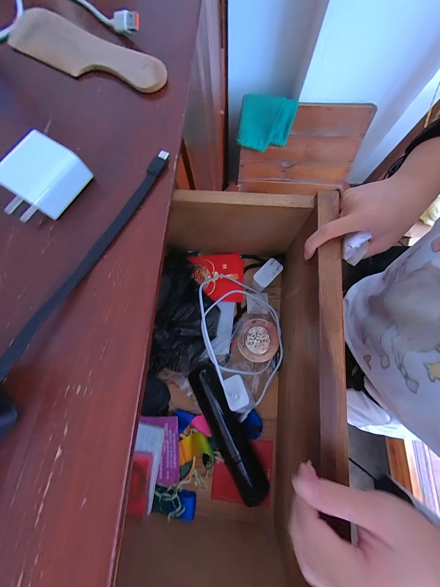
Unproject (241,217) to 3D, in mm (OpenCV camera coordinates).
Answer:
(29, -102, 281)

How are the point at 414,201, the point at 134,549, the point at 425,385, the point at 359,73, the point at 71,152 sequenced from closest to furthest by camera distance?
1. the point at 71,152
2. the point at 425,385
3. the point at 414,201
4. the point at 134,549
5. the point at 359,73

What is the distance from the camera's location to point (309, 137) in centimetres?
72.8

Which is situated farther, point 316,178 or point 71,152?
point 316,178

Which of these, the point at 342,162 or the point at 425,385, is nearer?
the point at 425,385

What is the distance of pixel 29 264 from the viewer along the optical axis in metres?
0.181

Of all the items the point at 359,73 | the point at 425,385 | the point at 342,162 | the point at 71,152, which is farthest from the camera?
the point at 342,162

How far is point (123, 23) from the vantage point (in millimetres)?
212

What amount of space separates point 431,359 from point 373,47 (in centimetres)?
83.9

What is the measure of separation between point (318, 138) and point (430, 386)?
33.23 inches

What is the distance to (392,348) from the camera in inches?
8.98

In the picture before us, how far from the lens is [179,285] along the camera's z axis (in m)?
0.357

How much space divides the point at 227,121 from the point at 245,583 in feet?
3.338

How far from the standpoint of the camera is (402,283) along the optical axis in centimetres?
23.4

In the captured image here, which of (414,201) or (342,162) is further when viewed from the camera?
(342,162)

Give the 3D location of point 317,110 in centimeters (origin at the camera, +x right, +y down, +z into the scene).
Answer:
(31.4, -59.1, 67.0)

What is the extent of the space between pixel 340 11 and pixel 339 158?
14.59 inches

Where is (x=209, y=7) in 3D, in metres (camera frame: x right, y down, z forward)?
(-0.021, -0.597, 0.431)

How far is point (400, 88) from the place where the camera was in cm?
61.1

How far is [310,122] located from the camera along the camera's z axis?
2.259 feet

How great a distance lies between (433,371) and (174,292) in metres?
0.315

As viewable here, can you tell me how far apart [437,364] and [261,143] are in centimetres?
81.1

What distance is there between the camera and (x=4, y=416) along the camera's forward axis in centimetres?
14.4
